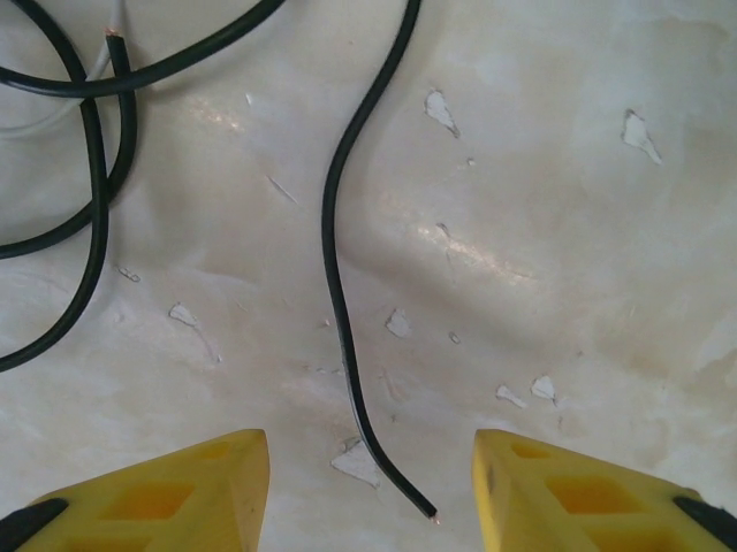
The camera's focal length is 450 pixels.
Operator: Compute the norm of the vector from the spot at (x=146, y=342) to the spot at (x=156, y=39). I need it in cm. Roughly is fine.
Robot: They're about 7 centimeters apart.
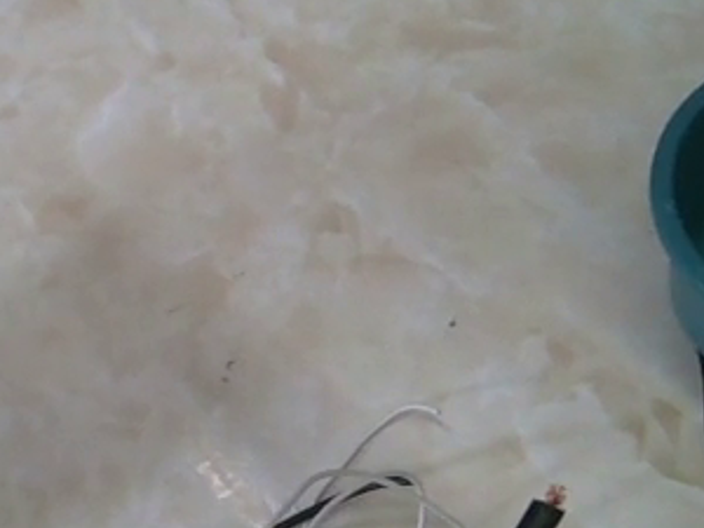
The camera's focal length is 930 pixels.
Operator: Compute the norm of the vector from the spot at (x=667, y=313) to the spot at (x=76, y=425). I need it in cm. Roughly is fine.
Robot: They're about 21 centimeters apart.
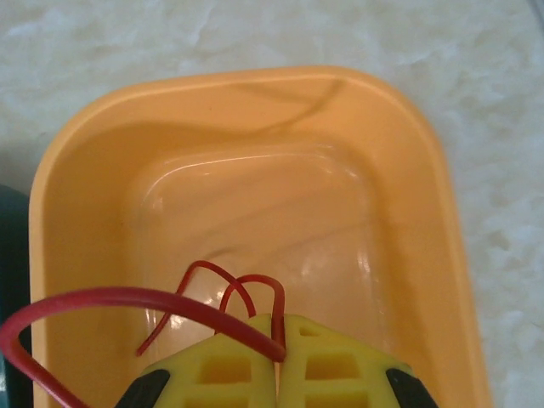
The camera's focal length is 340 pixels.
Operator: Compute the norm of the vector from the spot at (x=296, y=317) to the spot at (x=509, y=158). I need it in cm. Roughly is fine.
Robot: They're about 19 centimeters apart.
